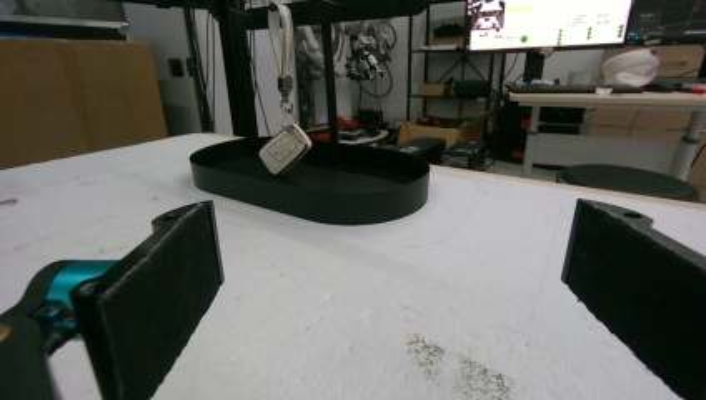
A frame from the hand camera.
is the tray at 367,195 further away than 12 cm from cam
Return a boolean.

True

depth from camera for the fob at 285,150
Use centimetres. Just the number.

41.8

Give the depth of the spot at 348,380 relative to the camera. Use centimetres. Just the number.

16.1

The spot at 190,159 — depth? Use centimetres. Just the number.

41.5

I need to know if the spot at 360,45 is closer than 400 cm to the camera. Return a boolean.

True

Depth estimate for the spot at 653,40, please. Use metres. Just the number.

1.346

